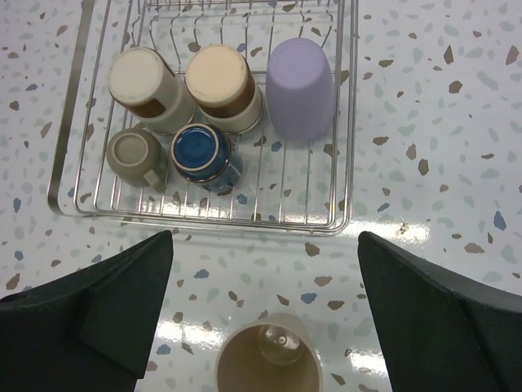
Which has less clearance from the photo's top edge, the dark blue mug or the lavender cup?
the lavender cup
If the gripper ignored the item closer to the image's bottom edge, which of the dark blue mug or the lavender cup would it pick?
the lavender cup
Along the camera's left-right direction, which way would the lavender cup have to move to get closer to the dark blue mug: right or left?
left
